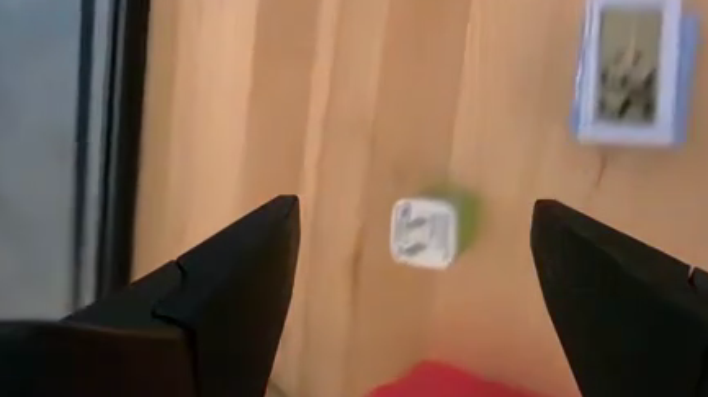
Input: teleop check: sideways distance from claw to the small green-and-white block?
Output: Something like 1.7 cm to the right.
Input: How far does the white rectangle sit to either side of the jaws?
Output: 9.7 cm to the right.
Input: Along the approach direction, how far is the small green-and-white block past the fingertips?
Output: Roughly 12.6 cm ahead of the tips.
